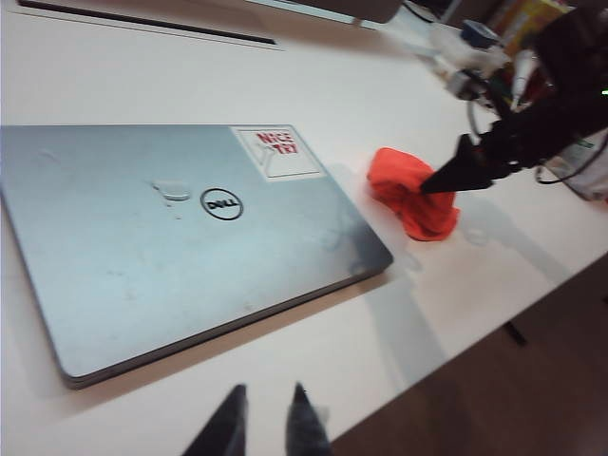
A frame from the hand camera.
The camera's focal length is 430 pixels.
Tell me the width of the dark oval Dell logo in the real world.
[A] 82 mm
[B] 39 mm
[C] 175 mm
B
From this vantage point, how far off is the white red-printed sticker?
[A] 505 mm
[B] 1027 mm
A
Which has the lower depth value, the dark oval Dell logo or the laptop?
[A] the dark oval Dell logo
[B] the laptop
B
